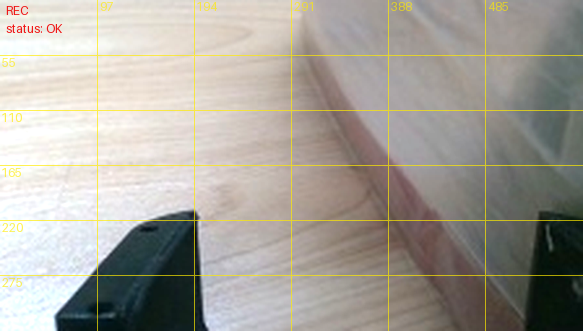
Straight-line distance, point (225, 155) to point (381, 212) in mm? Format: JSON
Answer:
{"result_mm": 46}
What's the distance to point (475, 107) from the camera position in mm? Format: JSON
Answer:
{"result_mm": 125}
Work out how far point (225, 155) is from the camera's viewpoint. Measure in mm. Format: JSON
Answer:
{"result_mm": 156}
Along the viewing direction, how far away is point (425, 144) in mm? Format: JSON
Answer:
{"result_mm": 141}
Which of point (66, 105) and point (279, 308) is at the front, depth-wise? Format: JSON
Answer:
{"result": "point (279, 308)"}
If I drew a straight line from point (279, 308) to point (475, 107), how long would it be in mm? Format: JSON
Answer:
{"result_mm": 63}
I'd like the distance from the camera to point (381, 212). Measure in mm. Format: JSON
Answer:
{"result_mm": 155}
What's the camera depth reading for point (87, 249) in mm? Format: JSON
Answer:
{"result_mm": 130}
